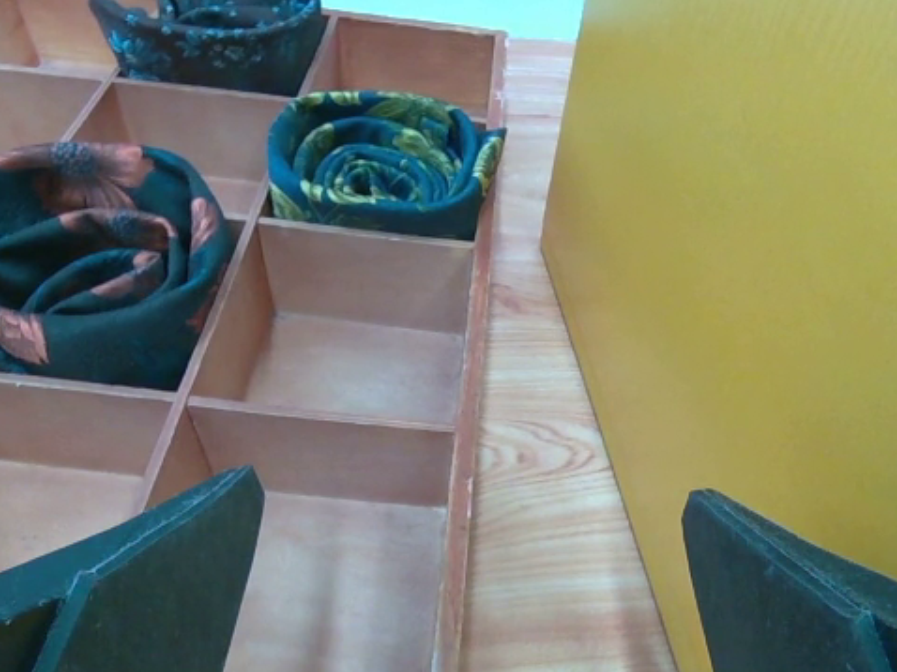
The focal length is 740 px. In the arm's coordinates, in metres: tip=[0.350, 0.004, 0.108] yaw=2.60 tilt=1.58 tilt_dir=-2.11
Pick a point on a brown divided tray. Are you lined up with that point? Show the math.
Brown divided tray: pixel (333, 378)
Spot straight below the gripper: (460, 597)
Offset right in the image ≈ -0.052 m
Offset up in the image ≈ 0.108 m
Image right, in the arm's axes = (cos(yaw), sin(yaw)) = (cos(2.60), sin(2.60)) = (-0.857, 0.516)
Image up, in the arm's axes = (-sin(yaw), cos(yaw)) = (-0.516, -0.857)
Move = offset right × image right + offset up × image up = -0.052 × (-0.857, 0.516) + 0.108 × (-0.516, -0.857) = (-0.011, -0.119) m
New position = tip + move = (0.350, 0.004) + (-0.011, -0.119) = (0.339, -0.115) m
Distance to move = √((-0.011)² + (-0.119)²) = 0.120 m
Lined up (within 0.02 m)? 0.120 ≥ 0.02, so no
